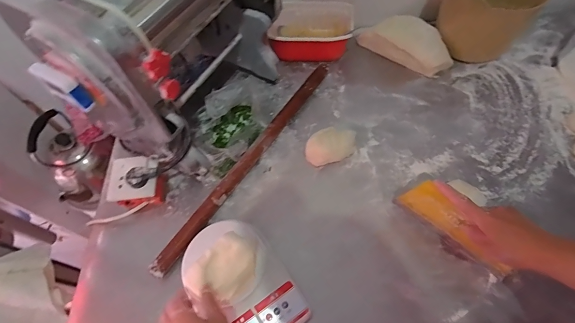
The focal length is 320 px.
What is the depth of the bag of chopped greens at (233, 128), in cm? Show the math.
Endpoints: (272, 86), (209, 159)
Actual size ≈ 20.3 cm
Apparent size = √((272 − 209)² + (159 − 86)²) = 96 px
Distance = focal length × actual size / apparent size = 320 × 20.3 / 96 = 67.7 cm
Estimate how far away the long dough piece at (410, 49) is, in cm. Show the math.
Endpoints: (364, 28), (447, 68)
Actual size ≈ 21.6 cm
Apparent size = √((447 − 364)² + (68 − 28)²) = 92 px
Distance = focal length × actual size / apparent size = 320 × 21.6 / 92 = 75.1 cm
